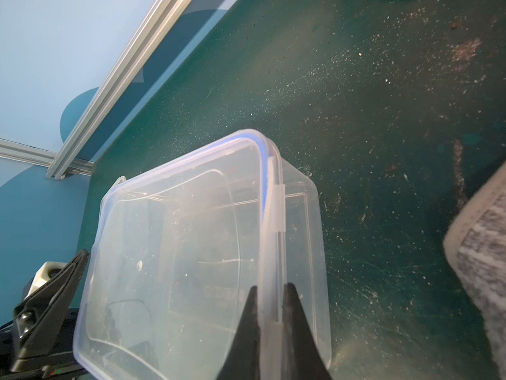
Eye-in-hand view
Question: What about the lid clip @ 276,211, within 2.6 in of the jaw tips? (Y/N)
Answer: Y

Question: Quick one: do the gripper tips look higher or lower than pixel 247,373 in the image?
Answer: higher

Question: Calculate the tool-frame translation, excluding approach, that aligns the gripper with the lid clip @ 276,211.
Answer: right 0.2 in, then up 1.2 in

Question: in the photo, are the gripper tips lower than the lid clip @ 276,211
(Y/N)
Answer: Y

